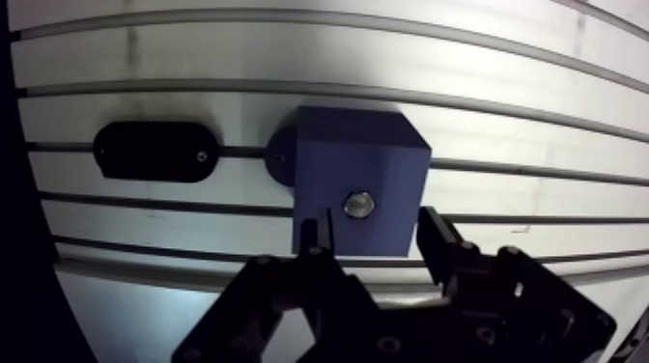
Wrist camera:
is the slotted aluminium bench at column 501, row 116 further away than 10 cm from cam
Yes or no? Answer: yes
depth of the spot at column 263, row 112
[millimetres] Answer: The camera is 258 mm from the spot at column 263, row 112.
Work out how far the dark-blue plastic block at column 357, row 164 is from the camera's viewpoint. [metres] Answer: Roughly 0.200 m from the viewpoint.
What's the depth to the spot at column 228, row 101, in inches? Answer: That's 10.0 in.
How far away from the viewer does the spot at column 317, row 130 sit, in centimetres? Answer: 20.9 cm, roughly.
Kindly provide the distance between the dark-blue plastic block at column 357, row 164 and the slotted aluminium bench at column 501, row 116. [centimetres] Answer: 14.3 cm or so.
